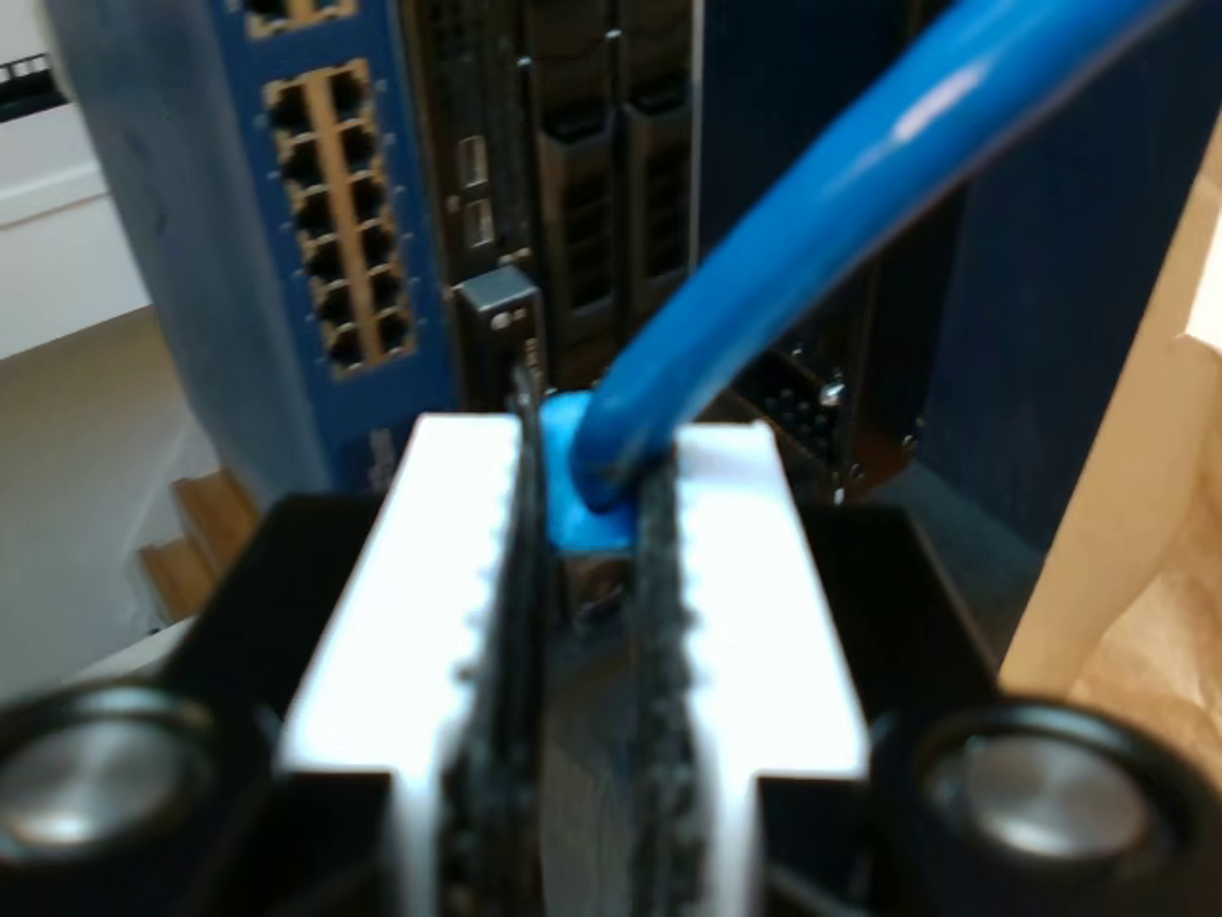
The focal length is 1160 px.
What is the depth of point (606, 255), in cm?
35.7
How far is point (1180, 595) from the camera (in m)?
0.40
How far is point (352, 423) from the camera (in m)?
0.35
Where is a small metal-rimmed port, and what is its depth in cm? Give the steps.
Pixel: (346, 86)
Endpoints: (343, 71), (354, 117)
Size in pixels = sqrt((354 - 343)^2 + (117 - 71)^2) = 47 px
Physical size ≈ 1.1 cm
Depth = focal length * physical size / size in pixels = 1160 * 1.1 / 47 = 27.1 cm
